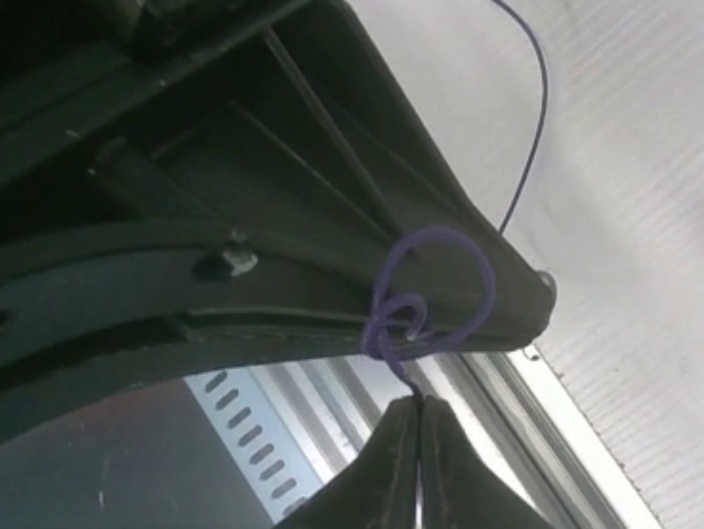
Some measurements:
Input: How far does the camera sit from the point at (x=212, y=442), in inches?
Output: It's 15.4 inches away.
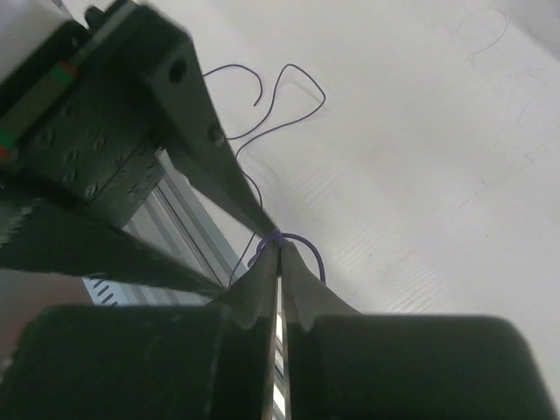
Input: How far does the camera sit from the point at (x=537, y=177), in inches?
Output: It's 11.7 inches away.
